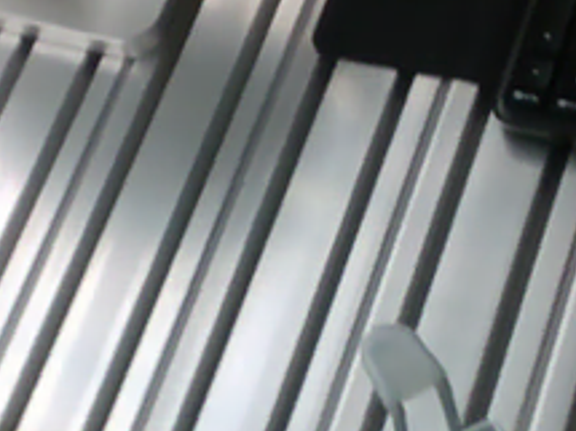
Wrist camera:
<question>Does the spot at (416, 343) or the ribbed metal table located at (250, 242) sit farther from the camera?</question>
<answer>ribbed metal table located at (250, 242)</answer>
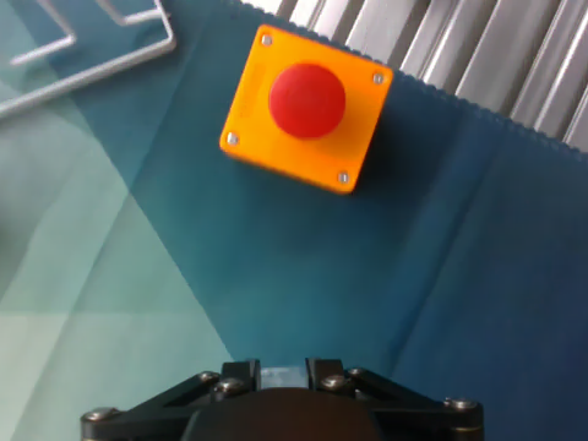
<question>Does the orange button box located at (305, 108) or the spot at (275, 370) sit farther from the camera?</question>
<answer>spot at (275, 370)</answer>
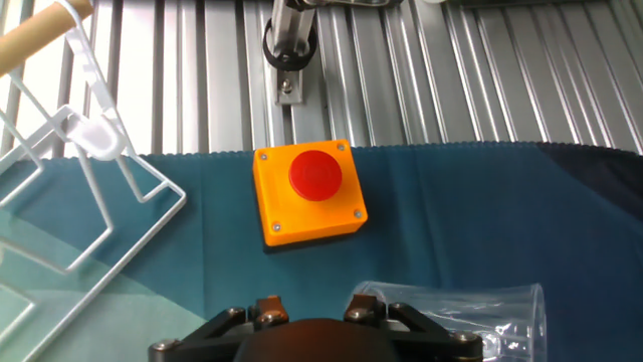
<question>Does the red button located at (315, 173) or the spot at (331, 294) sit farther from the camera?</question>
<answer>spot at (331, 294)</answer>
